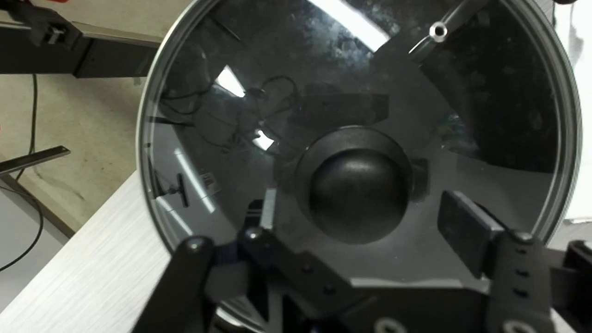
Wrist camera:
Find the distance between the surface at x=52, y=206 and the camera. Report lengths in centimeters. 128.5 cm, roughly.
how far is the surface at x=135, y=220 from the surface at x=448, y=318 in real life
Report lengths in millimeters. Estimated: 323 mm.
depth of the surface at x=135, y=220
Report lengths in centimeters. 33.8 cm.
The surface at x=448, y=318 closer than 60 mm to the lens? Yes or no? no
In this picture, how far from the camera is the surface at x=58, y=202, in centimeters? 128.2 cm.
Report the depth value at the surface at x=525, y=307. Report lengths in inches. 3.1 in.
